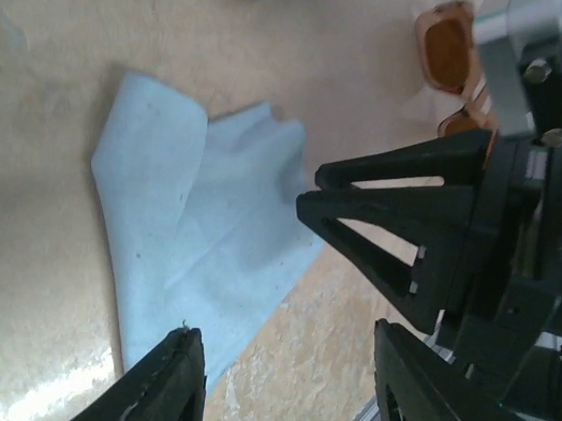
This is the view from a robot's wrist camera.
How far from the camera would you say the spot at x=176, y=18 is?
16.9 centimeters
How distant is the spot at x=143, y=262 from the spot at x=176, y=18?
9.9 centimeters
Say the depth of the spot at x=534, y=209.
14.4 centimeters
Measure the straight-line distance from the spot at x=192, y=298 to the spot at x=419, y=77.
25.6 centimeters
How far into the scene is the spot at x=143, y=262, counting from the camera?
15.5 centimeters
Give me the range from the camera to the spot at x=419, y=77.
32.9 centimeters
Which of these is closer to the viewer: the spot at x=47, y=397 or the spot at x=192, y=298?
The spot at x=47, y=397
